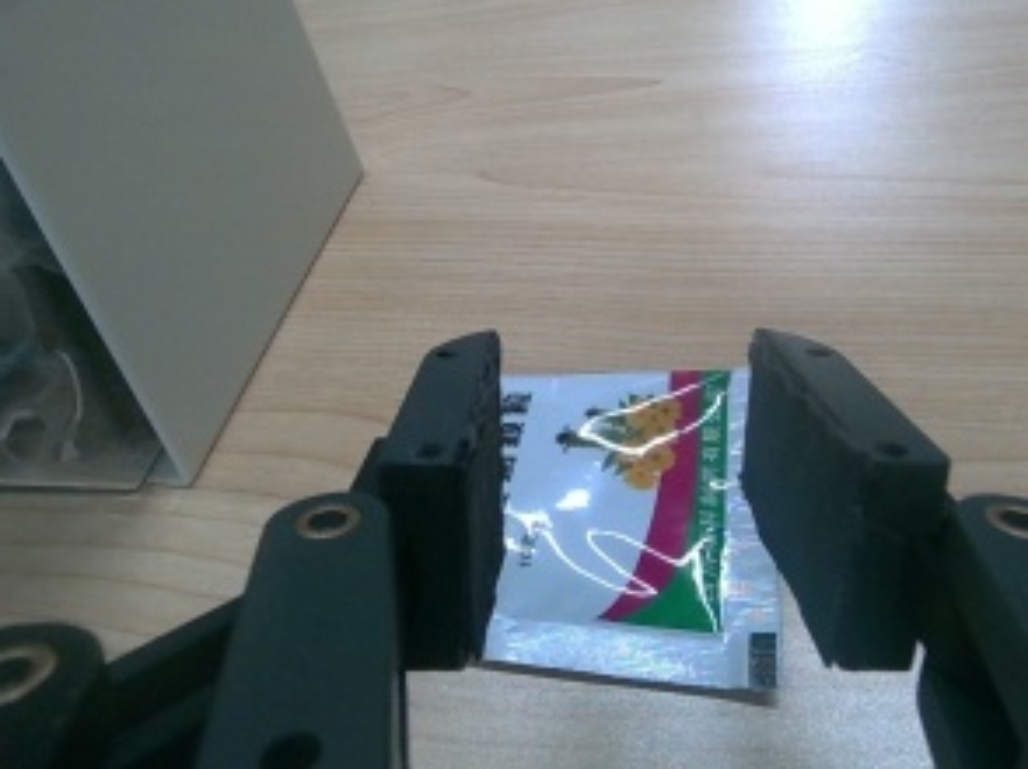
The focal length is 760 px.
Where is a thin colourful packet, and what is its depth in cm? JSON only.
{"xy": [638, 588], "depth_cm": 15.0}
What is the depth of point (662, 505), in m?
0.16
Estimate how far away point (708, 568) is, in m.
0.15
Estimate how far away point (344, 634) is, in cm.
5.6
